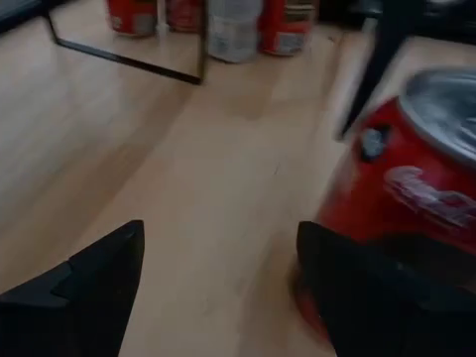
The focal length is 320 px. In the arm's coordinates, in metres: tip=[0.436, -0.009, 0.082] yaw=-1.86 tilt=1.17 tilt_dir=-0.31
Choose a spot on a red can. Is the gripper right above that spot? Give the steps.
Red can: at (420, 186)
Where the gripper would land: (207, 332)
Error right in the image ≈ 0.053 m
Error up in the image ≈ -0.003 m
Image right, in the arm's axes = (cos(yaw), sin(yaw)) = (cos(-1.86), sin(-1.86)) = (-0.285, -0.958)
Image up, in the arm's axes = (-sin(yaw), cos(yaw)) = (0.958, -0.285)
Move = error right · image right + error up · image up = 0.053 · (-0.285, -0.958) + (-0.003) · (0.958, -0.285) = (-0.018, -0.050) m
Target = tip + move = (0.436, -0.009) + (-0.018, -0.050) = (0.418, -0.059) m
Length of the move = √((-0.018)² + (-0.050)²) = 0.053 m
Lined up (within 0.02 m)? 0.053 ≥ 0.02, so no
